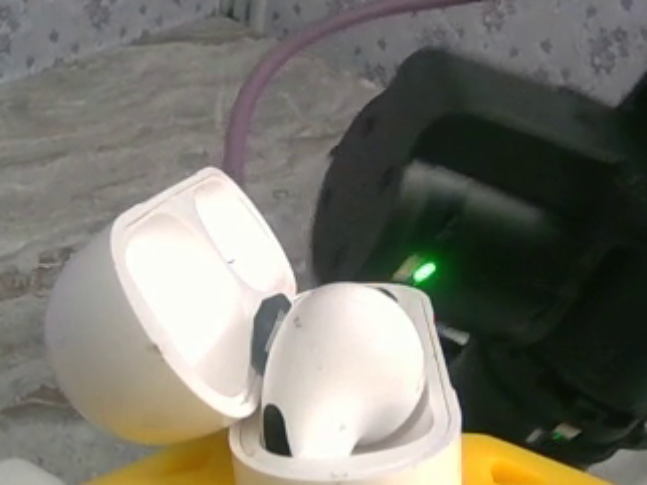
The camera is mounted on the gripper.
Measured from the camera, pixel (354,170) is 8.5in away.
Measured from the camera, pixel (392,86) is 8.2in away.
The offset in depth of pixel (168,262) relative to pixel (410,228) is -4.5in.
